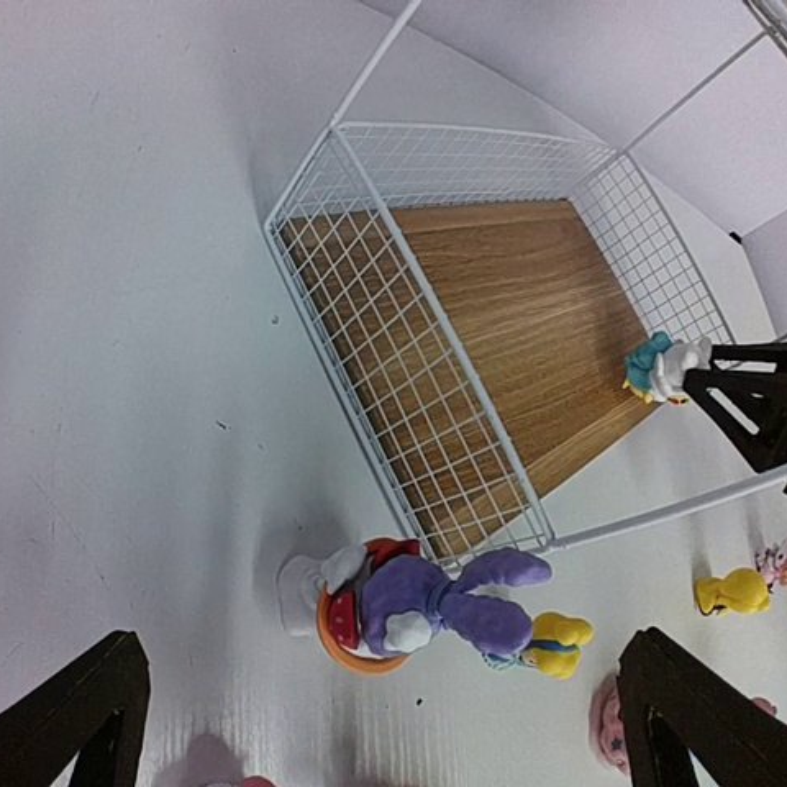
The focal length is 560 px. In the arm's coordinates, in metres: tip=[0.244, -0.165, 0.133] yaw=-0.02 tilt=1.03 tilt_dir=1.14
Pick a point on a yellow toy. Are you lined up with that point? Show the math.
Yellow toy: at (741, 594)
Spot straight below the gripper: (199, 648)
Offset right in the image ≈ 0.368 m
Offset up in the image ≈ 0.016 m
Image right, in the arm's axes = (cos(yaw), sin(yaw)) = (cos(-0.02), sin(-0.02)) = (1.000, -0.020)
Image up, in the arm's axes = (-sin(yaw), cos(yaw)) = (0.020, 1.000)
Move = offset right × image right + offset up × image up = 0.368 × (1.000, -0.020) + 0.016 × (0.020, 1.000) = (0.368, 0.009) m
Target = tip + move = (0.244, -0.165) + (0.368, 0.009) = (0.612, -0.156) m
Distance to move = √(0.368² + 0.009²) = 0.368 m
Lined up (within 0.02 m)? 0.368 ≥ 0.02, so no
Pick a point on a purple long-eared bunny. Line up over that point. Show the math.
Purple long-eared bunny: at (410, 589)
Spot straight below the gripper: (199, 648)
Offset right in the image ≈ 0.048 m
Offset up in the image ≈ 0.023 m
Image right, in the arm's axes = (cos(yaw), sin(yaw)) = (cos(-0.02), sin(-0.02)) = (1.000, -0.020)
Image up, in the arm's axes = (-sin(yaw), cos(yaw)) = (0.020, 1.000)
Move = offset right × image right + offset up × image up = 0.048 × (1.000, -0.020) + 0.023 × (0.020, 1.000) = (0.048, 0.022) m
Target = tip + move = (0.244, -0.165) + (0.048, 0.022) = (0.292, -0.143) m
Distance to move = √(0.048² + 0.022²) = 0.053 m
Already lined up (within 0.02 m)? 0.053 ≥ 0.02, so no
